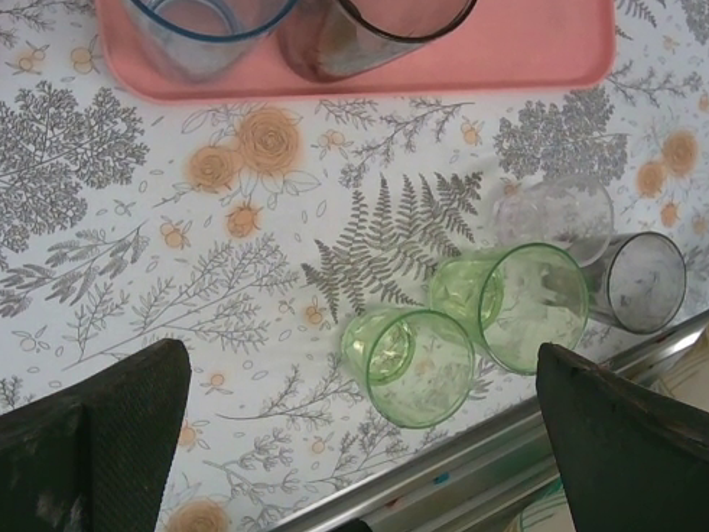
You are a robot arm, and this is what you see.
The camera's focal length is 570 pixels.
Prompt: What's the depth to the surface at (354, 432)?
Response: 0.41 m

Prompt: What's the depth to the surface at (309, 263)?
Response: 0.40 m

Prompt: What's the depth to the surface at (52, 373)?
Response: 0.35 m

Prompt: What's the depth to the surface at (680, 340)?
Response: 0.52 m

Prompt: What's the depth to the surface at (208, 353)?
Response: 0.38 m

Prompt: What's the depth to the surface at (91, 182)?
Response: 0.35 m

